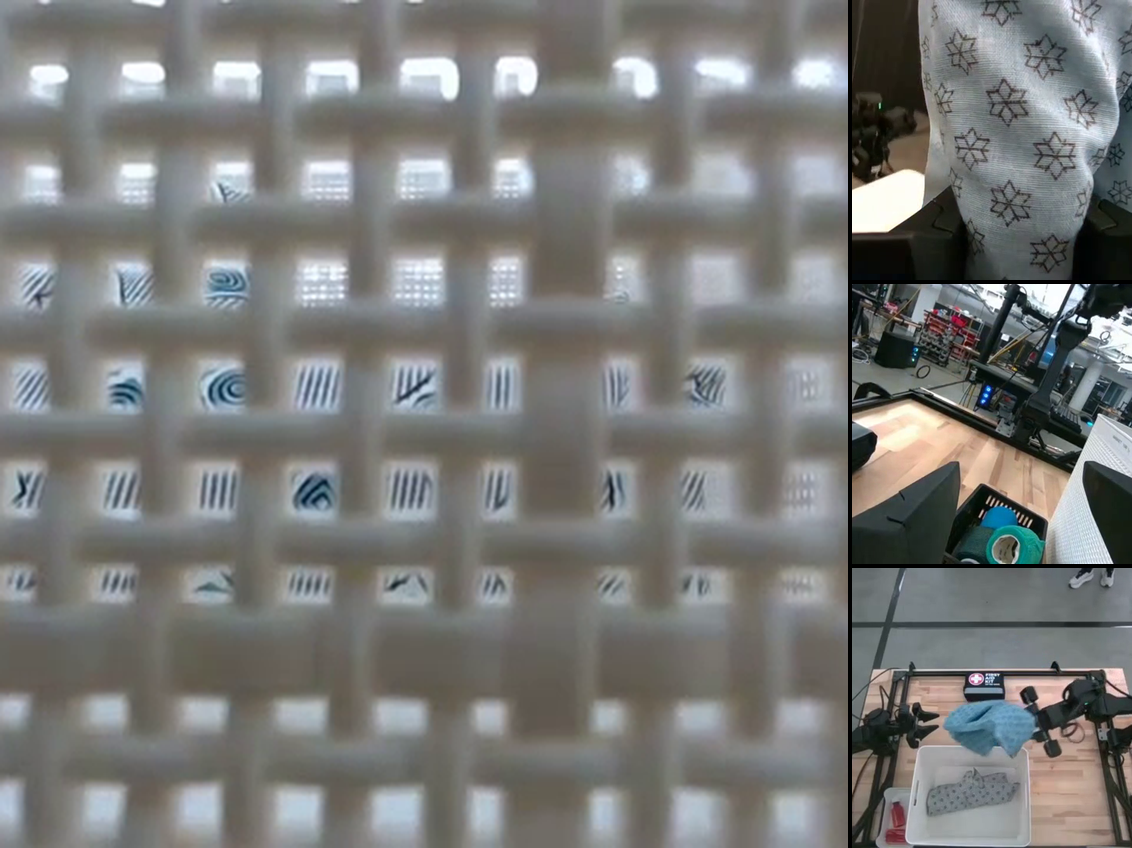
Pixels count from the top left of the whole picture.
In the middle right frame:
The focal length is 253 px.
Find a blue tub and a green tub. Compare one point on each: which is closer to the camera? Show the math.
Blue tub: pixel (1000, 516), depth ≈ 33.4 cm
Green tub: pixel (1011, 544), depth ≈ 26.7 cm
Compare the depths: 26.7 < 33.4
Closer: green tub
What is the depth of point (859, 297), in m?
3.981
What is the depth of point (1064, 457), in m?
0.783
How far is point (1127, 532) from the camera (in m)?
0.076
